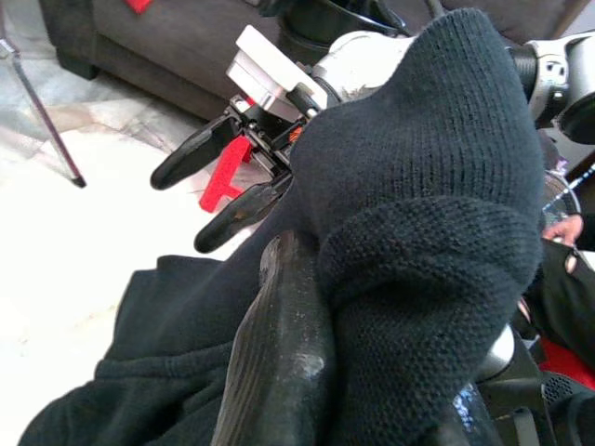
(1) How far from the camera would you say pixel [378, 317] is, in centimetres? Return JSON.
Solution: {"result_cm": 5.7}
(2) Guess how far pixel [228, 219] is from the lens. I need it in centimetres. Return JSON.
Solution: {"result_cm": 27.2}
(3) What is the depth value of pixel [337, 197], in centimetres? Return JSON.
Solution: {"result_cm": 6.8}
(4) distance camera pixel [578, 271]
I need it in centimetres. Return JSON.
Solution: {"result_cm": 75.6}
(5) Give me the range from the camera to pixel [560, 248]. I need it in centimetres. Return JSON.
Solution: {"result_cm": 77.4}
